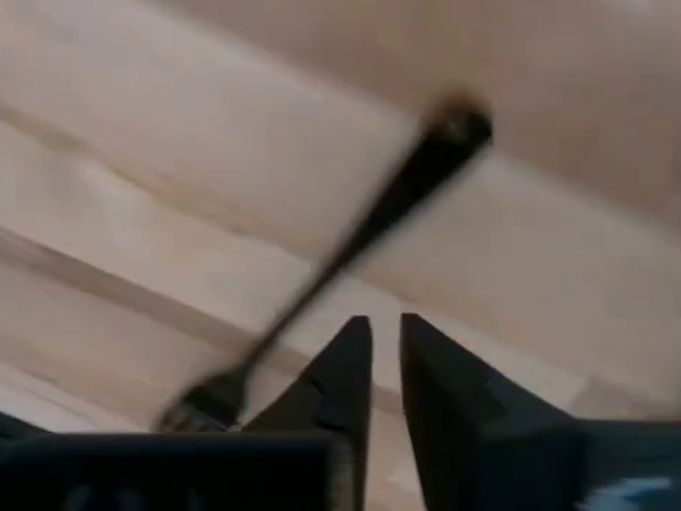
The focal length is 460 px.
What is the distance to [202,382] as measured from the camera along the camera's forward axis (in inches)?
7.24

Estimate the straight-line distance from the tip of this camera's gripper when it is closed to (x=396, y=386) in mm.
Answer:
67

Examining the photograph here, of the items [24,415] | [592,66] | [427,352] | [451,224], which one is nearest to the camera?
[427,352]

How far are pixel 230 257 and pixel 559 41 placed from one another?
11.5 centimetres

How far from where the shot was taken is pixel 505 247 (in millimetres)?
139

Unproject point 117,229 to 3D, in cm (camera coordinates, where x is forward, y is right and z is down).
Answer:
(16.1, -7.8, -0.9)

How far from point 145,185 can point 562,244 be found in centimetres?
13.2

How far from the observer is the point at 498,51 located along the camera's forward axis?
0.12 meters

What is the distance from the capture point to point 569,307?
143mm

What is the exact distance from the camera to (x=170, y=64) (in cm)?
13.4

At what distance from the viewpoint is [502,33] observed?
0.380 feet

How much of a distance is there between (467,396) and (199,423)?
5.83 inches

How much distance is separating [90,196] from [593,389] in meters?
0.18

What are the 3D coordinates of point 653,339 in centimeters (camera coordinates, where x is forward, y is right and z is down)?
(14.3, 9.8, 2.6)

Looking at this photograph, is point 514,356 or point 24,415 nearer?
point 514,356

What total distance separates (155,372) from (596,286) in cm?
16.5

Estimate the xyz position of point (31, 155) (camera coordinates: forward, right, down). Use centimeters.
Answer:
(15.4, -10.4, -3.4)

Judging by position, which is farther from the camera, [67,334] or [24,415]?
[24,415]

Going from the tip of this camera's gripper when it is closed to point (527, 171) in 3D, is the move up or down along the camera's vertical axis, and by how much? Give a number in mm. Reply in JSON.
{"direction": "up", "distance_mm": 42}

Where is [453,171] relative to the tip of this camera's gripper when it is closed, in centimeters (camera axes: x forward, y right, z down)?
(2.2, 2.1, -4.3)

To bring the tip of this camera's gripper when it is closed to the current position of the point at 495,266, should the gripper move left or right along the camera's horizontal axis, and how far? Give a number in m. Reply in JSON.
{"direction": "right", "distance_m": 0.037}

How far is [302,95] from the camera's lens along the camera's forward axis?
13.1cm

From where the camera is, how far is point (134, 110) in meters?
0.14

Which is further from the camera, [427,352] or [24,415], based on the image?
[24,415]

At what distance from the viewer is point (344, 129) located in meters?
0.13

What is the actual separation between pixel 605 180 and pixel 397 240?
6.0 cm

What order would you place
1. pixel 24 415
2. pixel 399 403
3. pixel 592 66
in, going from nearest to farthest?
pixel 592 66
pixel 399 403
pixel 24 415
